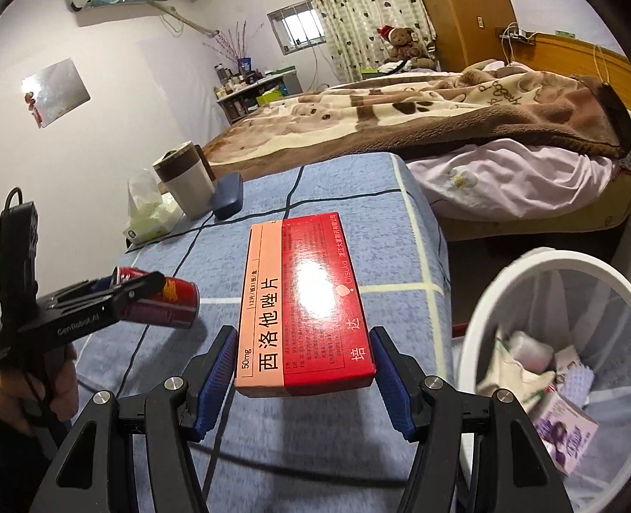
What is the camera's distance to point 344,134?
2.240ft

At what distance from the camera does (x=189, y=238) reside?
407 millimetres

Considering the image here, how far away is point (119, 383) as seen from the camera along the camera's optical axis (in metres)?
0.22

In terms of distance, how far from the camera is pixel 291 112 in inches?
44.49

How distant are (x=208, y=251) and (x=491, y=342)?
36.0 cm

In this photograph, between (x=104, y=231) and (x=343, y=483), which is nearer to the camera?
(x=343, y=483)

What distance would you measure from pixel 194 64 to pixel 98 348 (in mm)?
2564

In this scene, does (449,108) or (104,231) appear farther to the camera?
(104,231)

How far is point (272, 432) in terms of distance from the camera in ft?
0.51

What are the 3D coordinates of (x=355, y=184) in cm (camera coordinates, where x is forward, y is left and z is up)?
(36.5, -5.9, 10.4)

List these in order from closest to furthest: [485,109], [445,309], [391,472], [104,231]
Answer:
[391,472]
[445,309]
[485,109]
[104,231]

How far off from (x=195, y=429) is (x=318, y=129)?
883 mm

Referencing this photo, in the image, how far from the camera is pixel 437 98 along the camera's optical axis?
29.14 inches

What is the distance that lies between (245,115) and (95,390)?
256.7 cm

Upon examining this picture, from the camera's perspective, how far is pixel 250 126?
1143mm

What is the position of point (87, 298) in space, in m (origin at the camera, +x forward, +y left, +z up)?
(0.135, 0.167, -0.029)

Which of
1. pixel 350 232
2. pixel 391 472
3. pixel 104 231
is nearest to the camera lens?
pixel 391 472

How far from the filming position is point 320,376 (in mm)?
95

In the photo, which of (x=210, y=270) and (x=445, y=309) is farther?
(x=210, y=270)

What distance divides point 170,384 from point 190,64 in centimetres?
266.5

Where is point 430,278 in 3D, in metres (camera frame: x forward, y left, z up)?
(0.214, -0.102, -0.018)

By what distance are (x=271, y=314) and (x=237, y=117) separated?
2654mm

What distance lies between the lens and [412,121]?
633 mm
